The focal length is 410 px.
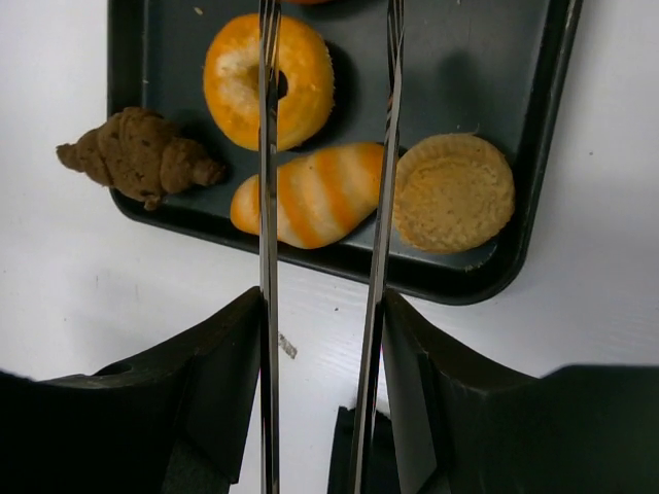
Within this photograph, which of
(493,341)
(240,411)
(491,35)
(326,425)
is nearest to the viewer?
(240,411)

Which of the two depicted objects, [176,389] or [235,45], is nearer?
[176,389]

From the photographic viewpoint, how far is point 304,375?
1.021 feet

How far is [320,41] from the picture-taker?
9.53 inches

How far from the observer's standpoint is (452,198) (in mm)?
203

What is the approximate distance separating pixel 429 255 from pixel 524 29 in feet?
0.44

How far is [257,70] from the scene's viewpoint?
259 mm

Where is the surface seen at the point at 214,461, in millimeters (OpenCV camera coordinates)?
(-27, 48, 89)

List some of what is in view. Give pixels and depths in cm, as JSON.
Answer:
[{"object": "tray", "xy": [453, 62], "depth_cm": 23.0}, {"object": "donut", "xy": [305, 82], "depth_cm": 23.8}, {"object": "striped loaf", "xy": [320, 197], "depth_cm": 24.3}]

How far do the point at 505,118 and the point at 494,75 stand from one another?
24mm

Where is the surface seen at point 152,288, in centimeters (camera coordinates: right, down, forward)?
(-17.6, 4.2, 38.1)

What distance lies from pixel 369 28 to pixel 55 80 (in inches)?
13.80

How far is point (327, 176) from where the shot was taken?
240 mm

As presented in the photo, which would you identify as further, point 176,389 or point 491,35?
point 491,35

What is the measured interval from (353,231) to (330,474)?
0.612ft

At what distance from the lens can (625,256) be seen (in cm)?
20.5

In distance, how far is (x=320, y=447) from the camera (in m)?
0.31

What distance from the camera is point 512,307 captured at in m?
0.23
